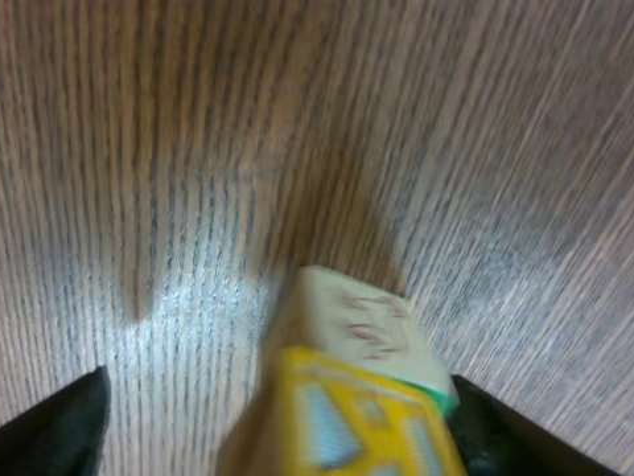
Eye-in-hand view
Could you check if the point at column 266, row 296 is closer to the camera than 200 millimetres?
yes
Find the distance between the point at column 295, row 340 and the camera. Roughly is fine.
82 millimetres
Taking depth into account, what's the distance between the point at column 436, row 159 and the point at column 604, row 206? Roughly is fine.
41 millimetres
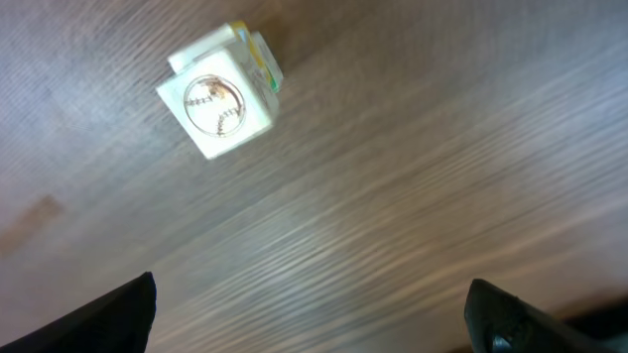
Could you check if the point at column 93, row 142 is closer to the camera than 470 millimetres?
yes
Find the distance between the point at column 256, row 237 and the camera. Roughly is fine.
249 millimetres
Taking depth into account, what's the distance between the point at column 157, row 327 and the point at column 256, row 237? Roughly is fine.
150 millimetres
